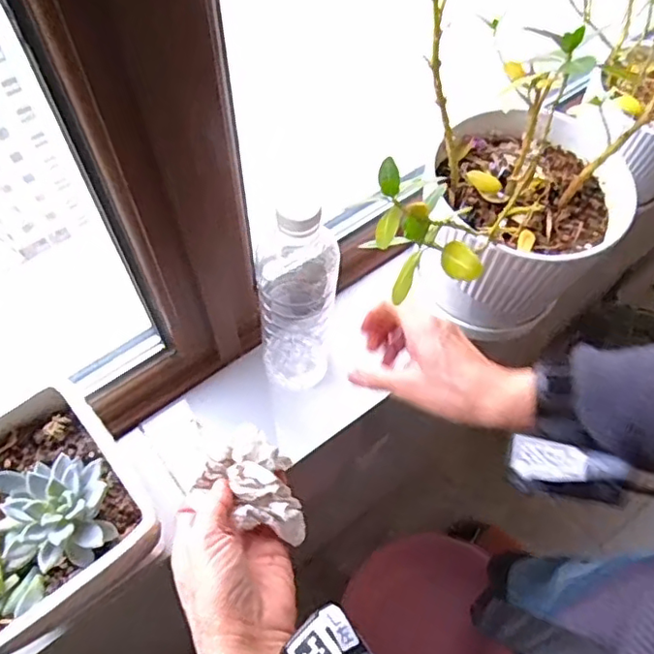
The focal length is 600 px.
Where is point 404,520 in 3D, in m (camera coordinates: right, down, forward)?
(0.159, 0.399, 1.239)

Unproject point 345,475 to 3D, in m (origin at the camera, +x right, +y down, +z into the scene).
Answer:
(0.037, 0.300, 1.215)

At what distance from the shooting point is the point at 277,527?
391 mm

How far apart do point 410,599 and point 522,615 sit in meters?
0.754

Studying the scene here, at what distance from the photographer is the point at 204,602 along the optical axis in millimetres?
329

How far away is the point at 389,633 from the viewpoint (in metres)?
1.098

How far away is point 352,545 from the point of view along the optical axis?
1241 millimetres

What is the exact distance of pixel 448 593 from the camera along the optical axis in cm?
112.1

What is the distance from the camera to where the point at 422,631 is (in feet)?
3.615

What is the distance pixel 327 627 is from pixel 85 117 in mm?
283

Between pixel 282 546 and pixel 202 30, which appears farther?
pixel 282 546

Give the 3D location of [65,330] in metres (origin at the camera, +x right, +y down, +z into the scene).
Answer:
(-0.301, 0.005, 0.686)

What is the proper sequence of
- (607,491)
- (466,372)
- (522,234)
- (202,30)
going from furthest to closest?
(522,234) → (466,372) → (607,491) → (202,30)

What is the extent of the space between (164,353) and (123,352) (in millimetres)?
36

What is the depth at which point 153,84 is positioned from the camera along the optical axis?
12.30 inches

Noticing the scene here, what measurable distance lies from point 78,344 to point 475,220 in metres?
0.460

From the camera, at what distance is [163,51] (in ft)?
0.987

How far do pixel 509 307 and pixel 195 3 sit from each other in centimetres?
38.5

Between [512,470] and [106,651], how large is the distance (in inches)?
42.45

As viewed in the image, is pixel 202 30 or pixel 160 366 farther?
pixel 160 366

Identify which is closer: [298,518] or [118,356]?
[298,518]

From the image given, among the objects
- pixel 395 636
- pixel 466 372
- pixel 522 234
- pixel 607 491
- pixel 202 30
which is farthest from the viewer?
pixel 395 636

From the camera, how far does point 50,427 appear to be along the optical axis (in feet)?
1.476
